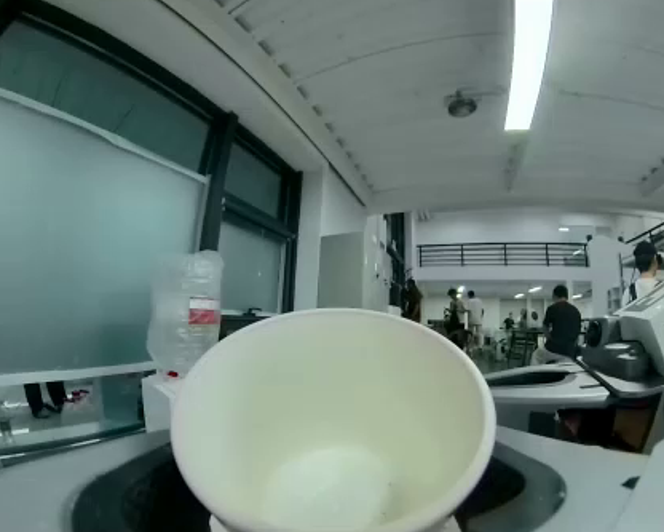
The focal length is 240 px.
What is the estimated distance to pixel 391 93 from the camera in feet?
5.69

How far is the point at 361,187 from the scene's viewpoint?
295.9 cm

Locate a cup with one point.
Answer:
(329, 435)

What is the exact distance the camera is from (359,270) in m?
1.89

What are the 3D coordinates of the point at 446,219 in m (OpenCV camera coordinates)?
(2.182, -0.940, 4.441)

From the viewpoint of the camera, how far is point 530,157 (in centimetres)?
186.0

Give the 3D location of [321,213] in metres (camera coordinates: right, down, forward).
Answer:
(-0.092, -0.474, 2.164)

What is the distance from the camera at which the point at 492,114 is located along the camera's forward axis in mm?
1721

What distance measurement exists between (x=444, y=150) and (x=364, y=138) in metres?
0.82

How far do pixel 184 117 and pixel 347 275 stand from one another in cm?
166.5

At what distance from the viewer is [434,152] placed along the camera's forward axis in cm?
234.5

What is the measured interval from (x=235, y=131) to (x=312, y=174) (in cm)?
86.3

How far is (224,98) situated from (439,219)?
13.541ft

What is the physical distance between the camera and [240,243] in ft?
5.69

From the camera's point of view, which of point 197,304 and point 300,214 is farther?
point 300,214

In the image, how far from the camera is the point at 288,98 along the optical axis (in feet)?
5.53

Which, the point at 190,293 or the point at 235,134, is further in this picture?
the point at 235,134
